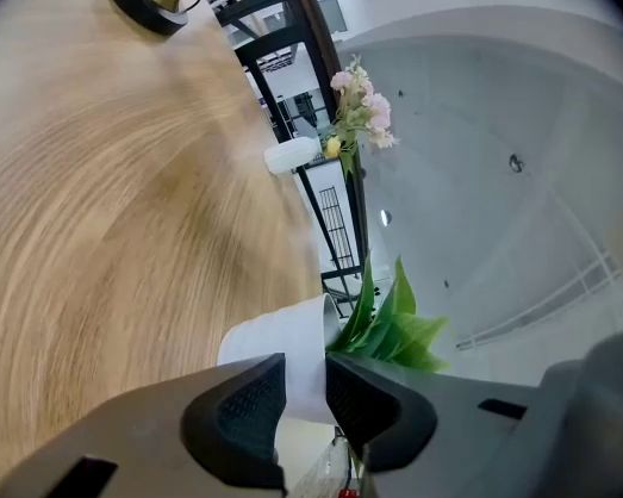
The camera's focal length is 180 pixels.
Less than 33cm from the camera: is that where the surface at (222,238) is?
yes

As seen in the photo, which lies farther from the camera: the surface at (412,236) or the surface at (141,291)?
the surface at (412,236)

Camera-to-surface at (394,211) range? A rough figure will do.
about 614cm

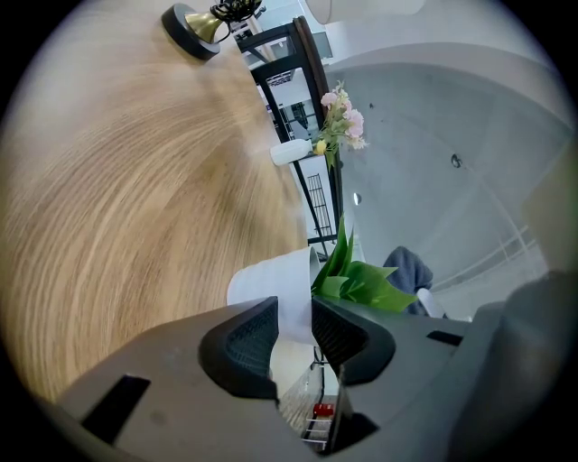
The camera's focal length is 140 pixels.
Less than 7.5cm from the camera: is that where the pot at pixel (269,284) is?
no

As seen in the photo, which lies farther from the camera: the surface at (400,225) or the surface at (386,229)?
the surface at (386,229)

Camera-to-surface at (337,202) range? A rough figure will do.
about 95cm

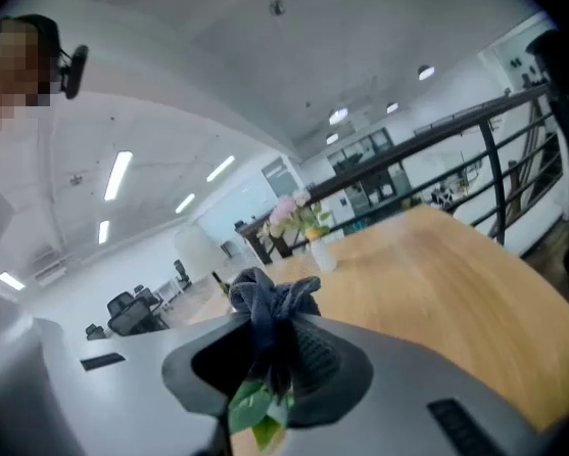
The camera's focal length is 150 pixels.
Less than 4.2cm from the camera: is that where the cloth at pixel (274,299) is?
no

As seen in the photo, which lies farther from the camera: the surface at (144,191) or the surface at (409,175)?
the surface at (409,175)

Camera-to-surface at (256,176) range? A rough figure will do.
about 518cm

